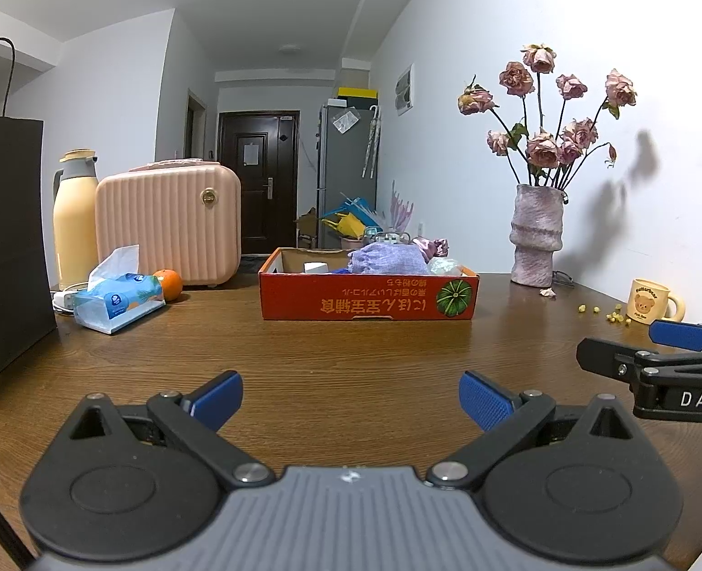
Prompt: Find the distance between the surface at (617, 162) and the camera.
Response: Depth: 62.2 centimeters.

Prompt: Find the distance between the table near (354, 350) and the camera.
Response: Depth: 40.0 centimeters.

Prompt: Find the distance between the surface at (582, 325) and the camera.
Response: Depth: 48.8 centimeters.

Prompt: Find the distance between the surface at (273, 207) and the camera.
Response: Depth: 475.2 centimeters.

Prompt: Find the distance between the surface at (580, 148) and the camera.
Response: Depth: 55.5 centimeters.

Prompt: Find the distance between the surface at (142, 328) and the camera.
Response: Depth: 42.5 centimeters.

